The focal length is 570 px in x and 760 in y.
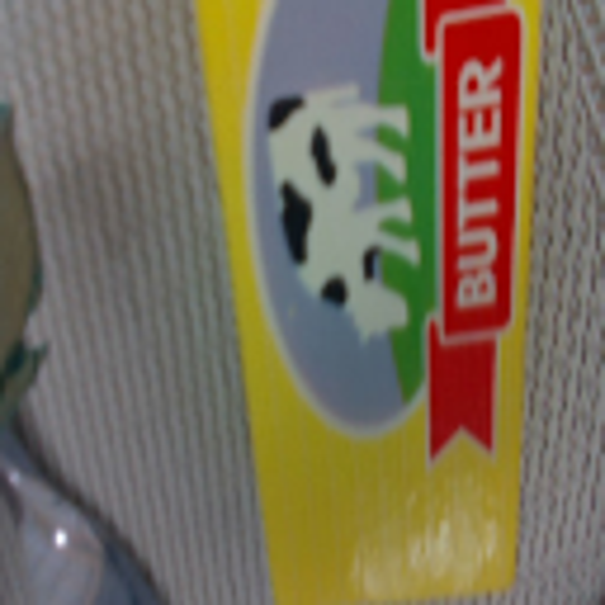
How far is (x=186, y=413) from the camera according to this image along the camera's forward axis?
98mm

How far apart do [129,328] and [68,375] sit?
0.013 metres

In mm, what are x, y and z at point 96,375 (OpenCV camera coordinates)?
(-34, 8, 96)

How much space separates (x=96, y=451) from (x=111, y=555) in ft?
0.055

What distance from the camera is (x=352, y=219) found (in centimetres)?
6.3

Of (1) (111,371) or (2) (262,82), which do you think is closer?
(2) (262,82)

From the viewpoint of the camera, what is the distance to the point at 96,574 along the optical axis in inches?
4.24

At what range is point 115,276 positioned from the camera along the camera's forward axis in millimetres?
90

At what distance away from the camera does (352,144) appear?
0.198 ft

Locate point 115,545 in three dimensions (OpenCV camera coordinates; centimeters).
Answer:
(-3.4, 3.3, 10.7)

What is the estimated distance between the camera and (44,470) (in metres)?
0.102

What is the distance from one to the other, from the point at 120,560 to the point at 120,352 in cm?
3.3

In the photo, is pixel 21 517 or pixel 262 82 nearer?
pixel 262 82

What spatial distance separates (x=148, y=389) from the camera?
0.097 m

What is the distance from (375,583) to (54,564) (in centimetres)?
6.2

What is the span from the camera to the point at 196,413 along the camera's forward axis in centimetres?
9.8

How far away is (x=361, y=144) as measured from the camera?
0.060 meters

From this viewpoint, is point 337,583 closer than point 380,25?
No

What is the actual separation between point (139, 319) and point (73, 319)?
11 mm

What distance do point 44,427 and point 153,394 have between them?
0.065ft

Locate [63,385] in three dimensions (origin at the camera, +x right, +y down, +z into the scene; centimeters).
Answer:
(-4.0, 1.0, 9.7)
